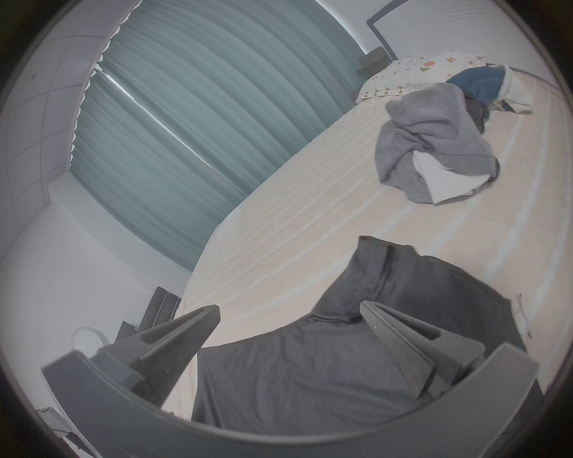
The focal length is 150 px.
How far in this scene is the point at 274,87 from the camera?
974 millimetres

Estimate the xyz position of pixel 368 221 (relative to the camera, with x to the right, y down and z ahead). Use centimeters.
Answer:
(15.0, -1.3, 26.2)

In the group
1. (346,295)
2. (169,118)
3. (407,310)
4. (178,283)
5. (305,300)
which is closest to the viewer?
(407,310)

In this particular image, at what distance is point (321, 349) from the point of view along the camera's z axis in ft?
0.567

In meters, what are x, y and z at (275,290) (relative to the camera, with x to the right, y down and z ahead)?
(-0.023, 0.133, 0.324)

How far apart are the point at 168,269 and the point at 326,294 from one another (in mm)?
2655

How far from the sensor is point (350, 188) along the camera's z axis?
1.171 ft

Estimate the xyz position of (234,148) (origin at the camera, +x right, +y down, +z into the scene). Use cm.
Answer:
(-45.6, -72.0, 124.7)

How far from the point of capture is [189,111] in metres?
0.998

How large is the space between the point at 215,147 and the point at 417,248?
5.033 feet

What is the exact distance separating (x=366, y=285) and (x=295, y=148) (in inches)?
53.35

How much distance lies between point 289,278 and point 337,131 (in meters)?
0.809

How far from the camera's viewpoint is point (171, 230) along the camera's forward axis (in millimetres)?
1788

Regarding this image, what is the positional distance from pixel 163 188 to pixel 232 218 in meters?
1.078

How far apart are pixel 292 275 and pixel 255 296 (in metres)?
0.116

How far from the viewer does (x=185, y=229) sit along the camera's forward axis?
1.801 meters

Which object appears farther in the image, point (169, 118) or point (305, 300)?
point (169, 118)

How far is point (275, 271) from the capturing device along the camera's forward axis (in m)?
0.365

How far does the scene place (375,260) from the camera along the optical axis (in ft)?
0.595

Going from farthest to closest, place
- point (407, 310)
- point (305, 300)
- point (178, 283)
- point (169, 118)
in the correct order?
point (178, 283) > point (169, 118) > point (305, 300) > point (407, 310)

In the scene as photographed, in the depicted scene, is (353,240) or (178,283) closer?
(353,240)

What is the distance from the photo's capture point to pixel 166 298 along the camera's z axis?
1.707 meters
